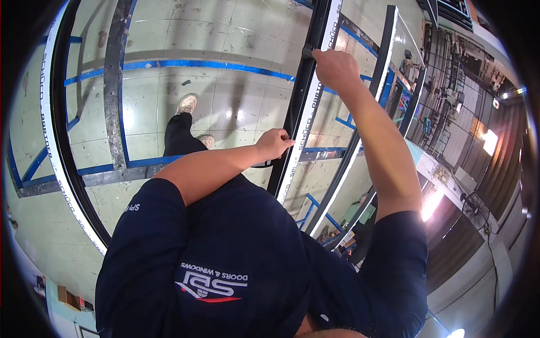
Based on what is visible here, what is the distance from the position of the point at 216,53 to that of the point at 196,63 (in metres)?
0.260

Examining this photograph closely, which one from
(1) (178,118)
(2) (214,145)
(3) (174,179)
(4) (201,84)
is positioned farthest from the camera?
(2) (214,145)

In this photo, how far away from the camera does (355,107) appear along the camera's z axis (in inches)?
10.84

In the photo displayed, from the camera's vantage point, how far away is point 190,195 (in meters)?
0.275

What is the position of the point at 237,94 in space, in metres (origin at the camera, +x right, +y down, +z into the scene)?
(-0.236, -0.594, 1.205)

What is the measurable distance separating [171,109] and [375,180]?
1.227m

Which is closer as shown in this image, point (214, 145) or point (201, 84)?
point (201, 84)

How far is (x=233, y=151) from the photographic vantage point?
360 mm

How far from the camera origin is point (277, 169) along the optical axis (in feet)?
2.021

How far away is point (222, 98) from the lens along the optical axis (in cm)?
116.7

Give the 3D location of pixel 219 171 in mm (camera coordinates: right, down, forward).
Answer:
(-99, -2, 336)

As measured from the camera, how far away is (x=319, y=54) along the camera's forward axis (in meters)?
0.299

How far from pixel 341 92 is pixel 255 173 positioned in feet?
4.991

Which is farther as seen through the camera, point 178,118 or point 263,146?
point 178,118

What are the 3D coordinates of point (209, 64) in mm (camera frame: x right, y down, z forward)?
(-340, -615, 804)

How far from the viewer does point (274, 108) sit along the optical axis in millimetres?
1433

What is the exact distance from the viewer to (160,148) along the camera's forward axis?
43.81 inches

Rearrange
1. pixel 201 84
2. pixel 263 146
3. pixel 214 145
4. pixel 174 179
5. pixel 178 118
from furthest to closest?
pixel 214 145 → pixel 201 84 → pixel 178 118 → pixel 263 146 → pixel 174 179

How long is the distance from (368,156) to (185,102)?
3.673ft

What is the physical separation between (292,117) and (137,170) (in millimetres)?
488

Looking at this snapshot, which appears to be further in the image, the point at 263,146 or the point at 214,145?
the point at 214,145

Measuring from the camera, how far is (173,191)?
0.239 m

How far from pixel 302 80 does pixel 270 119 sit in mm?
1056
